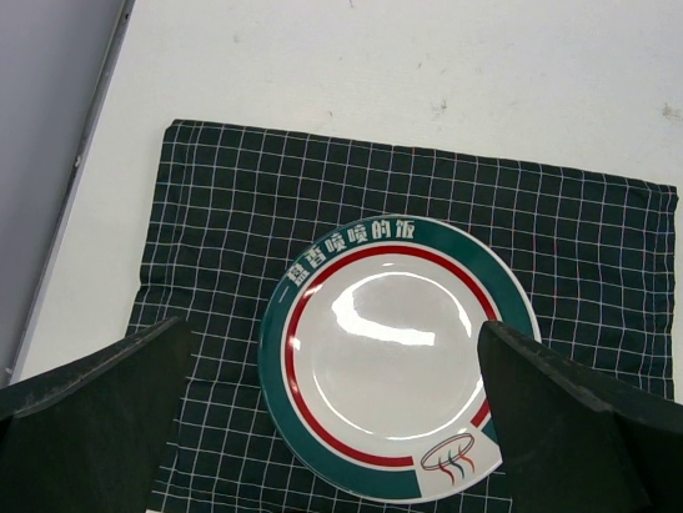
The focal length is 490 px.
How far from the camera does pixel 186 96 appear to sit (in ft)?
1.361

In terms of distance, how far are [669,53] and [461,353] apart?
322 millimetres

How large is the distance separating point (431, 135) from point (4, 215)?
34.6cm

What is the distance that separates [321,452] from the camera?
32.6 cm

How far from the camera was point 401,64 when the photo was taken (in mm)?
417

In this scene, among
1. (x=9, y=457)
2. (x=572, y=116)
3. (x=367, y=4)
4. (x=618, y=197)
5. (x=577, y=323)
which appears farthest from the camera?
(x=367, y=4)

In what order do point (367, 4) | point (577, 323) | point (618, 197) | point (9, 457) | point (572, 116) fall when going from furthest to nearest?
1. point (367, 4)
2. point (572, 116)
3. point (618, 197)
4. point (577, 323)
5. point (9, 457)

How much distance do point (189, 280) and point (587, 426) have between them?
0.330 meters

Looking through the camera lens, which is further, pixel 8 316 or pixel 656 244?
pixel 8 316

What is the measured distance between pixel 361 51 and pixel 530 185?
0.181 metres

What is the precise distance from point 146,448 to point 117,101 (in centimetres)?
37.4

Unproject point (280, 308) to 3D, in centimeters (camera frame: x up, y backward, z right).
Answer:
(-3.8, -35.0, -4.4)

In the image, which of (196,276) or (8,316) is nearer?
(196,276)

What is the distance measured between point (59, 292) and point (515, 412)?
1.208 ft

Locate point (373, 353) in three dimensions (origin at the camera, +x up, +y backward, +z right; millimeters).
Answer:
(-71, -351, 24)

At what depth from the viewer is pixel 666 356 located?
1.136 feet

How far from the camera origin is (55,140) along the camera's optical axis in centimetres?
42.9

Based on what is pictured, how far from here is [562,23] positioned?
0.425 meters

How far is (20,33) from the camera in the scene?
0.384 metres

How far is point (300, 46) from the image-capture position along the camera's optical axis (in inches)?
16.68

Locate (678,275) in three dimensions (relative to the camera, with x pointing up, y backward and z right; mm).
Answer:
(-14, -366, 260)

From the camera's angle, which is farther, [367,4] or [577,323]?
[367,4]

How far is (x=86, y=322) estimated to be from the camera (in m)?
0.369
